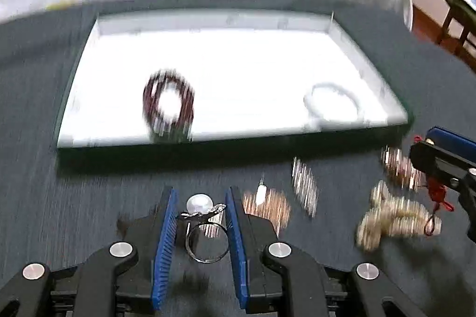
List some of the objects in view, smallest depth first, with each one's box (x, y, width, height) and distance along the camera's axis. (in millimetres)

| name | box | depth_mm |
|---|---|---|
| silver hair clip | [292, 157, 26, 62] | 208 |
| white tray | [57, 9, 351, 139] | 304 |

